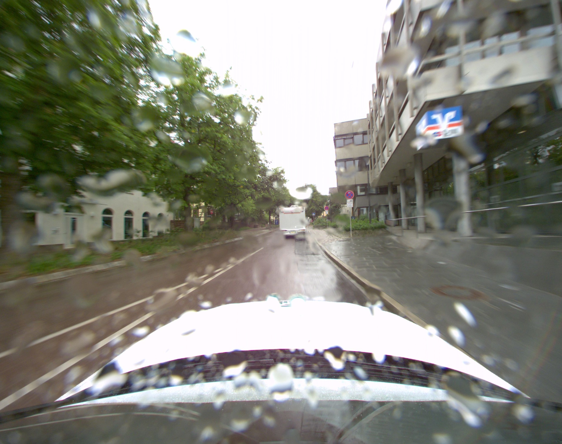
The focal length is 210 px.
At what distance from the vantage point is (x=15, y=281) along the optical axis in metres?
5.49

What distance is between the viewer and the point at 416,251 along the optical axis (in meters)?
8.35

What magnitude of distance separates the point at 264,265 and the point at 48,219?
14.4 m

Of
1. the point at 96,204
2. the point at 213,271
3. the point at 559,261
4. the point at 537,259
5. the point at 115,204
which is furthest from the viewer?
the point at 115,204

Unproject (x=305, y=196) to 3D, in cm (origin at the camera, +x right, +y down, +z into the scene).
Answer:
(600, -714, 6208)

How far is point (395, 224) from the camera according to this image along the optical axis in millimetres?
21521

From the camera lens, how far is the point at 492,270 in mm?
4758

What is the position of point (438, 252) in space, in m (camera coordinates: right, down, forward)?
(5.00, 1.03, 6.86)

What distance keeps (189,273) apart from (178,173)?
6998mm

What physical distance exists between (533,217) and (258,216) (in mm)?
44471

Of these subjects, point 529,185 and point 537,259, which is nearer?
point 537,259

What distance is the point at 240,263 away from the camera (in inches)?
288

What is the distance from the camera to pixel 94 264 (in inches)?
292

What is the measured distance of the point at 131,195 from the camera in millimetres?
17790

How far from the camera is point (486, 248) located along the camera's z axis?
17.2ft

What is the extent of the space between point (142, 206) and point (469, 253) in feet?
72.8

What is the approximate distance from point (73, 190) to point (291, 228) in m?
12.9

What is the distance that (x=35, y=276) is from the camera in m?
5.90

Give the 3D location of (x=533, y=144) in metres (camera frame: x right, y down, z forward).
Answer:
(8.77, -2.66, 7.44)

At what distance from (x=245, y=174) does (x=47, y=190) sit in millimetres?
9515

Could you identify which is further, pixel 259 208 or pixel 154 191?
pixel 259 208

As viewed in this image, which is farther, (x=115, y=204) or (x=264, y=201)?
(x=264, y=201)

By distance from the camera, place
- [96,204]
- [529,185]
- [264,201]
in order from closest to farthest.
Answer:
[529,185] < [96,204] < [264,201]
